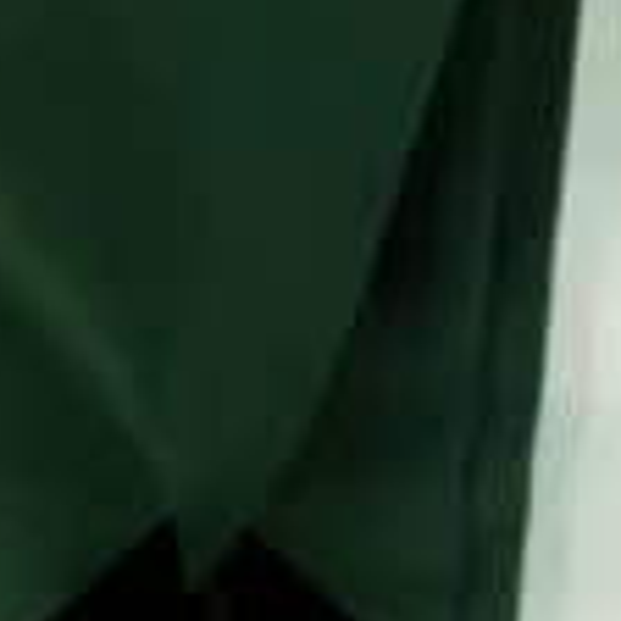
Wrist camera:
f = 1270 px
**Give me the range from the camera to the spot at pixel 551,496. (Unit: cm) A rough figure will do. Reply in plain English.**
24 cm, roughly.

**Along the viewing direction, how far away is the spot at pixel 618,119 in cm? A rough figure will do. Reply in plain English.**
Somewhere near 21 cm.

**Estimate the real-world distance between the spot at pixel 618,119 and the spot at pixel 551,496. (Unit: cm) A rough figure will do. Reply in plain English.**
I get 7 cm.

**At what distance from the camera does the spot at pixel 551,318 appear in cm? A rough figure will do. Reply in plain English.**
Roughly 23 cm.

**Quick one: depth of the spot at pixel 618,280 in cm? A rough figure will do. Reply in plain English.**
22 cm, roughly.

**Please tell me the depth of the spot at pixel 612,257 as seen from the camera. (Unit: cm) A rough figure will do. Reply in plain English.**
Approximately 22 cm.

